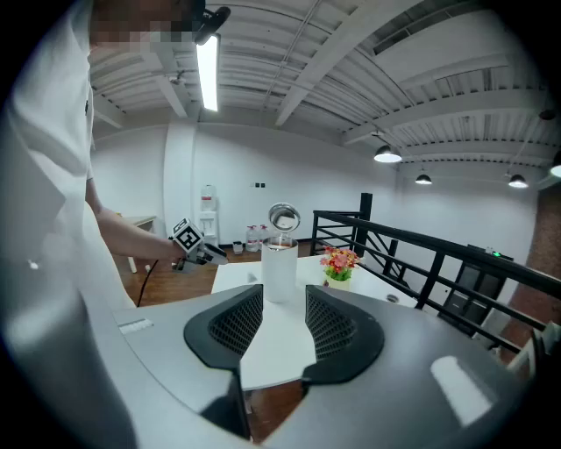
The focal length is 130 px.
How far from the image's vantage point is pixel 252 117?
8.034 ft

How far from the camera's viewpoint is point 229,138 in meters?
2.419

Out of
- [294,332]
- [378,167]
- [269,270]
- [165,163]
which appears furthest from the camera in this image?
[378,167]

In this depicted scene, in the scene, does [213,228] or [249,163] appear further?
[249,163]

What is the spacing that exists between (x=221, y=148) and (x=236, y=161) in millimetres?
424

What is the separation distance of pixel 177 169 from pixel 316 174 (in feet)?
10.309

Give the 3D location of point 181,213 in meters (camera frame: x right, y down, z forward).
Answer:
(-1.963, -0.173, 2.250)

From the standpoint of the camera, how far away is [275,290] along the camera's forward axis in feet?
1.499

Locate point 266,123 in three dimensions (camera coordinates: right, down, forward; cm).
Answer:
(-33.2, -223.8, 257.7)

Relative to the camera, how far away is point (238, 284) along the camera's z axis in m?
0.557

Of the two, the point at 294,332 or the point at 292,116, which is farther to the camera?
the point at 292,116

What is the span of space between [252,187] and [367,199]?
232.0 centimetres

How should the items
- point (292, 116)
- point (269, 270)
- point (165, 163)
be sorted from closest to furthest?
point (269, 270)
point (165, 163)
point (292, 116)

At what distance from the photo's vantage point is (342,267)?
46.2 cm

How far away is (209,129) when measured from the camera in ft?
7.340

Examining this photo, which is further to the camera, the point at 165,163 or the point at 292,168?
the point at 292,168

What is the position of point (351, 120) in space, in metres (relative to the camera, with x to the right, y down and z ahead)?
(1.671, -2.451, 2.513)

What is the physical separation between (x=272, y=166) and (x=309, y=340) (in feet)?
9.899

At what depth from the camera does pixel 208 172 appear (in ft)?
7.953

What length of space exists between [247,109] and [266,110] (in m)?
0.439

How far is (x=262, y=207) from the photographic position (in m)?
2.953

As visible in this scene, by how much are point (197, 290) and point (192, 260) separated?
169.5 cm

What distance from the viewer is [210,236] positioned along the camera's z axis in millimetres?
2314
